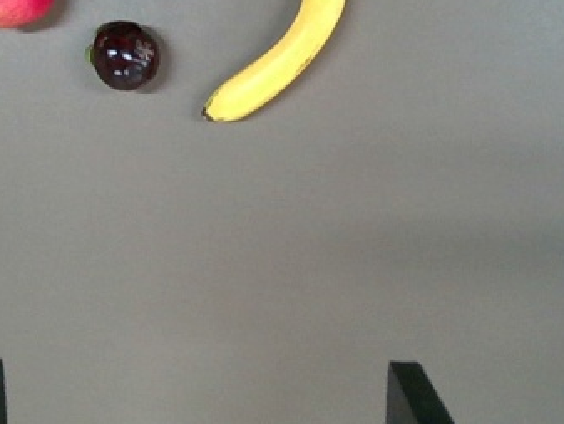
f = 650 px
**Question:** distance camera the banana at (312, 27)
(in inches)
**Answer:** approximately 21.3 inches

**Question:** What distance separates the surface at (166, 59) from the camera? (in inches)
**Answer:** approximately 23.0 inches

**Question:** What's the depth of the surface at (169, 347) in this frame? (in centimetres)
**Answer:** approximately 64.9 centimetres

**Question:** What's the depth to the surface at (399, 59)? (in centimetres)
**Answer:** approximately 58.4 centimetres

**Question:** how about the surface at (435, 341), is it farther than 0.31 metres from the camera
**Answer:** yes

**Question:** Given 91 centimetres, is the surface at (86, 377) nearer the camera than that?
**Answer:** yes

